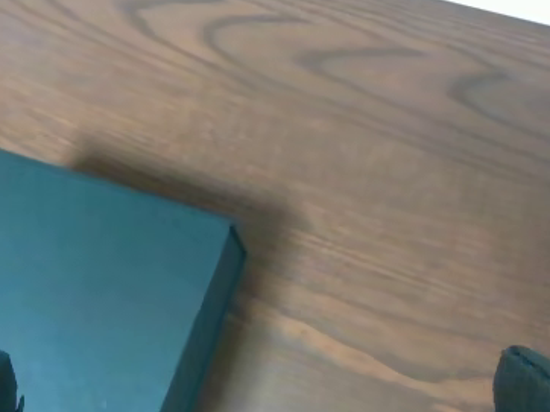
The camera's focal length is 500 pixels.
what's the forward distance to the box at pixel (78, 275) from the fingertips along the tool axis 20.3 cm or so.
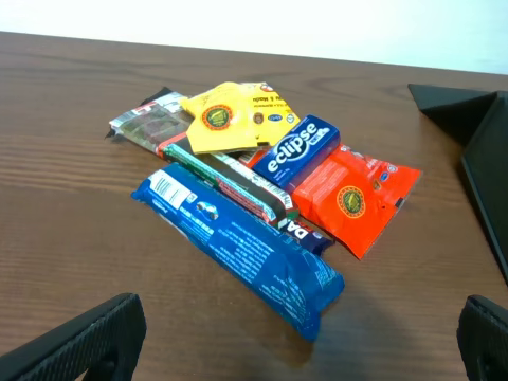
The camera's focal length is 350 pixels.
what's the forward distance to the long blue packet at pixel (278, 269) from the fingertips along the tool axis 11.1 cm or so.
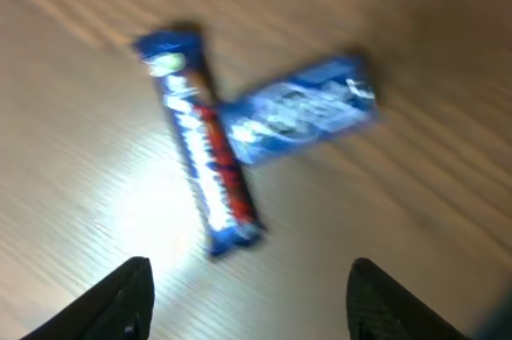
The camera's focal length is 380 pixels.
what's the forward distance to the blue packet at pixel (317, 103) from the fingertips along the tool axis 12.2 cm or so.
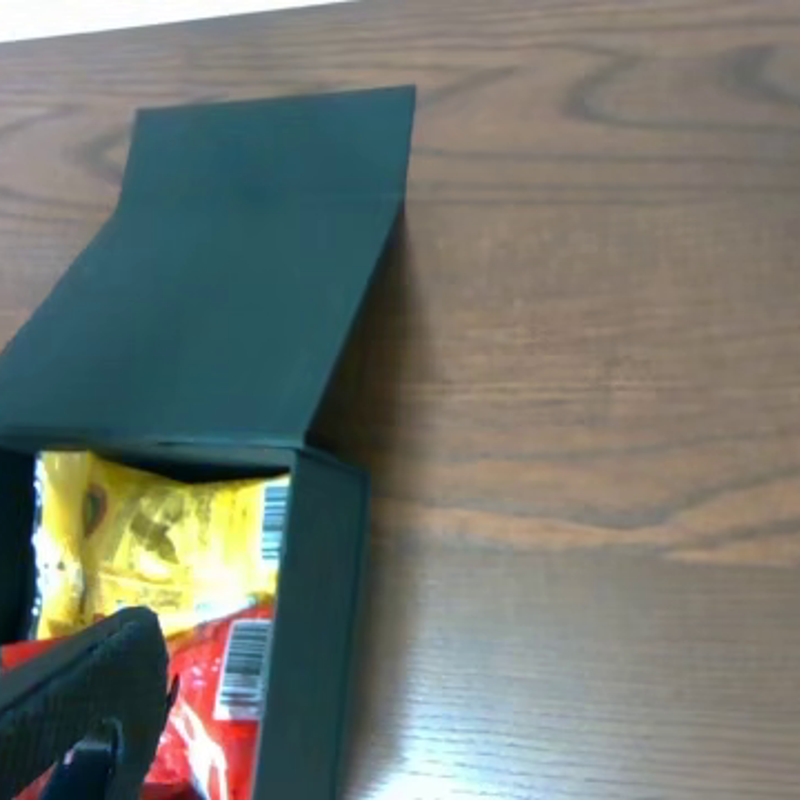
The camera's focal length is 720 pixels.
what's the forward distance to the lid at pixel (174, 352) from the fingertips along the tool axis 27.2 cm or so.
